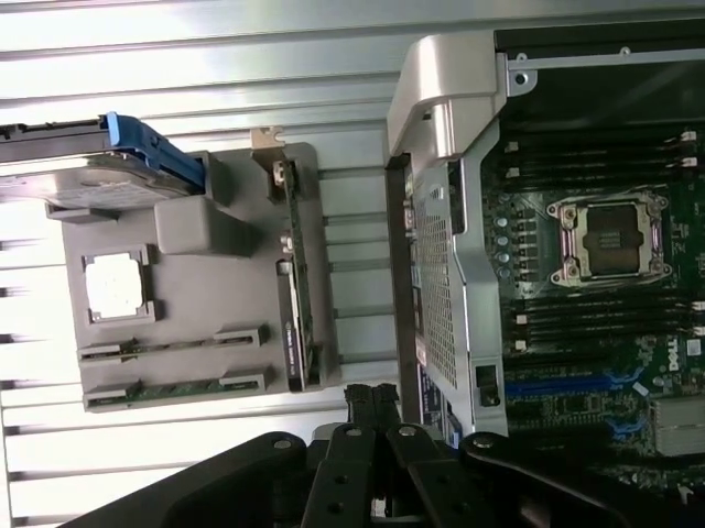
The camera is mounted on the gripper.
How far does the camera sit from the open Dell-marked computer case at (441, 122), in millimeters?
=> 210 mm
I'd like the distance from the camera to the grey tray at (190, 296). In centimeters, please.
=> 36.0 cm
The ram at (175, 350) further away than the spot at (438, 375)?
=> yep
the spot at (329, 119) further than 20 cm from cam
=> yep
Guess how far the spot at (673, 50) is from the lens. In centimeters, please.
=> 20.5 cm
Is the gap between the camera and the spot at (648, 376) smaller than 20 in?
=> yep
